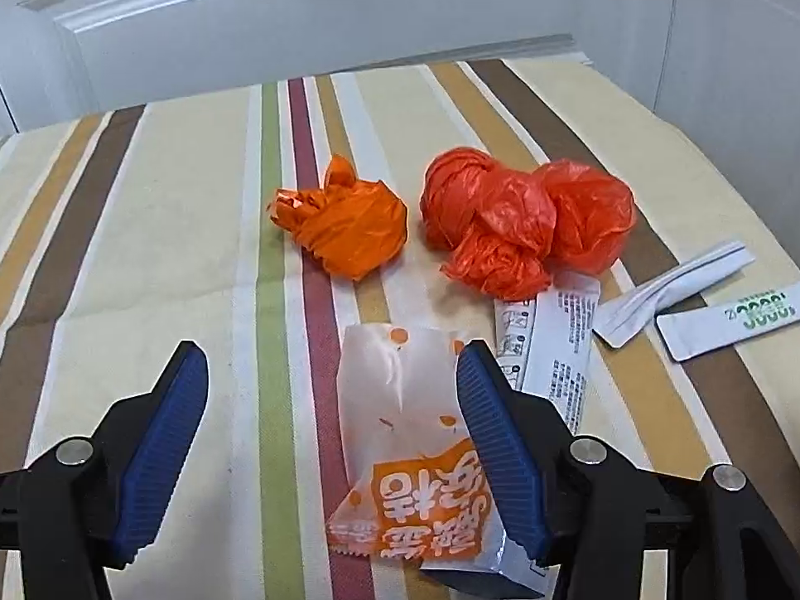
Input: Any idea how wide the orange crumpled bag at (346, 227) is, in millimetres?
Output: Around 44 mm, I'd say.
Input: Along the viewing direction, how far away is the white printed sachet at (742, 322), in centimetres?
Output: 15.9 cm or so.
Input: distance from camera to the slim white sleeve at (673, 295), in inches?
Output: Its depth is about 6.9 in.
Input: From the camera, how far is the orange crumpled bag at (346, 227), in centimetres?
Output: The orange crumpled bag at (346, 227) sits about 19.9 cm away.
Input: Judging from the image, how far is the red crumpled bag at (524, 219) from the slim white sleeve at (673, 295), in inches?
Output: It's about 3.0 in.
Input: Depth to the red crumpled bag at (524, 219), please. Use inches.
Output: I'd estimate 7.1 in.
